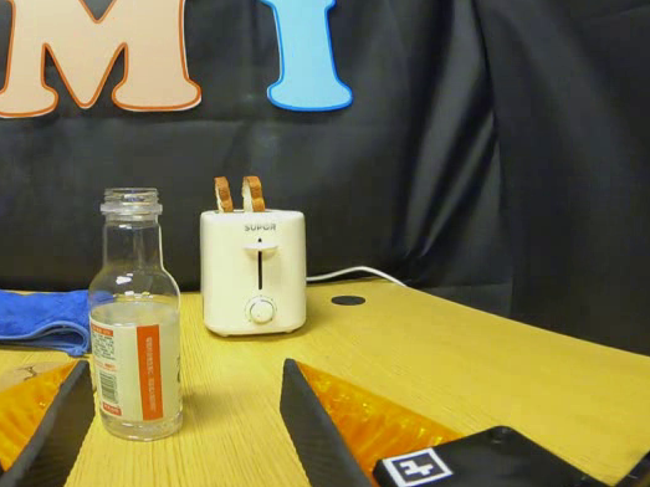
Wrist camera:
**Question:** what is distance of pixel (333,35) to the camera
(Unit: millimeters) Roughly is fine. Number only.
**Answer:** 716

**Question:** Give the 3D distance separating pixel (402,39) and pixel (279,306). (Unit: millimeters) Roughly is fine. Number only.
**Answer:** 686

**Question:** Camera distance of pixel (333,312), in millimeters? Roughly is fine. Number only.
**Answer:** 648

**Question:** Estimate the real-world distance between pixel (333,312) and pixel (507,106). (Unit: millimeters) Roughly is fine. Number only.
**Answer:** 641

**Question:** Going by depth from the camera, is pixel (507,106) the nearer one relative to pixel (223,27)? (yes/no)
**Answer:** no

